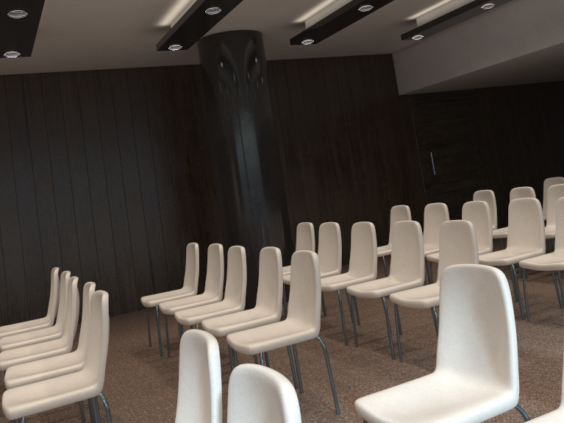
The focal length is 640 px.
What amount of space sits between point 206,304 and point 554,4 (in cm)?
527

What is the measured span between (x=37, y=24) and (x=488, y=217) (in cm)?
428

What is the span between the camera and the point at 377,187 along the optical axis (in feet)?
32.9

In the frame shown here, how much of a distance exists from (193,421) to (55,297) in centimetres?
370

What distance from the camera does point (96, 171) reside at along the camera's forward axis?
8.32 meters

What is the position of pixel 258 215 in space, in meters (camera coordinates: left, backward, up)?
(0.26, -7.34, -0.03)

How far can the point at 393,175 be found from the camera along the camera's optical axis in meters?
10.2

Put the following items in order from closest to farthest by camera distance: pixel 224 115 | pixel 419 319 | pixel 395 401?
1. pixel 395 401
2. pixel 419 319
3. pixel 224 115

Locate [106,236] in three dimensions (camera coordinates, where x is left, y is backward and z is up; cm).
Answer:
(222, -837, -30)

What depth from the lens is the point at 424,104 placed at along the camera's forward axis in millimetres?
10484

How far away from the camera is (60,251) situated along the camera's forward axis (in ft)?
26.8

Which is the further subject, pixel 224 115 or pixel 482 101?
pixel 482 101

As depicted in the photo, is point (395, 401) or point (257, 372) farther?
point (395, 401)

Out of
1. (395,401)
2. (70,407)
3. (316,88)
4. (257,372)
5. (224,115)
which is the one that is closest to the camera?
(257,372)

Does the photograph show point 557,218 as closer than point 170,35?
Yes

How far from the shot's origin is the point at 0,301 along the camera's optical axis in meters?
7.87

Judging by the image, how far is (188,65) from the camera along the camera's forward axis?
8.83m

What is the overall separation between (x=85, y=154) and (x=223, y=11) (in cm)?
350

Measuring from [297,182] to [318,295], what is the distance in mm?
5712

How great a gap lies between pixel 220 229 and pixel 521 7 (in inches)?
192

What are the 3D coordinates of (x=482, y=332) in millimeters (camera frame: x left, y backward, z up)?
(-781, -2578, -466)

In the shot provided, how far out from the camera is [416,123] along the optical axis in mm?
10371

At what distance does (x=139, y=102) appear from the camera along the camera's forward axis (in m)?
8.55
